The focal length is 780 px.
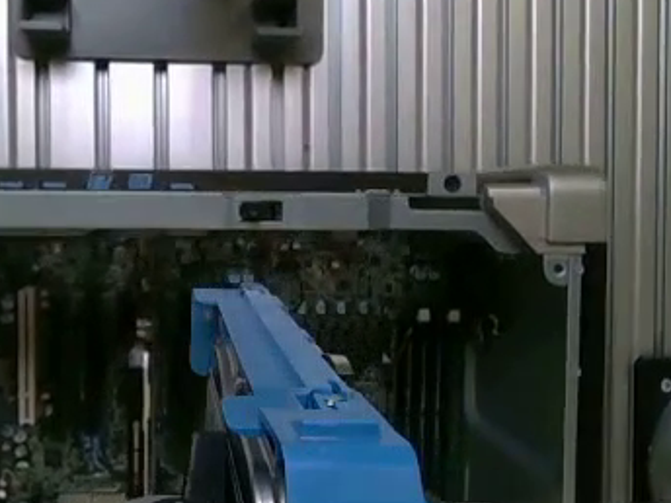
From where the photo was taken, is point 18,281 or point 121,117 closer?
point 18,281

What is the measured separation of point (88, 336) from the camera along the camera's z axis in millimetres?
484

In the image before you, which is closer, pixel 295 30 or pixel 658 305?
pixel 295 30

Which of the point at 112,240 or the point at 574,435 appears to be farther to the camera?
the point at 112,240

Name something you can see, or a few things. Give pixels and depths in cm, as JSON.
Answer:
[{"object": "blue rails", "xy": [332, 484], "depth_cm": 11.6}]

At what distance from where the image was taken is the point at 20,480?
480 millimetres

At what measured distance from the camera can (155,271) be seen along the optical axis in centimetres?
49.1

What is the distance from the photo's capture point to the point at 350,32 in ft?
1.75

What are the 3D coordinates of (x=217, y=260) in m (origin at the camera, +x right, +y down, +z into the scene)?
(-0.077, 0.006, 0.498)

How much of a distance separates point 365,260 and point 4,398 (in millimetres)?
251

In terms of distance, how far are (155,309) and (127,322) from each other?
0.065ft

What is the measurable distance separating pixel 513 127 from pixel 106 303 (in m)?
0.31

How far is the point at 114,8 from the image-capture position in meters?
0.49

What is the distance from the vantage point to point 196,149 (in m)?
0.51

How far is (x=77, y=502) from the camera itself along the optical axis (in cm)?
48.5

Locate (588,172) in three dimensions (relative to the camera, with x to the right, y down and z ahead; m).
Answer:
(0.121, -0.039, 0.395)

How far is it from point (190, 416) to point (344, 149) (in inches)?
8.15

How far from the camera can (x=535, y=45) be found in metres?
0.56
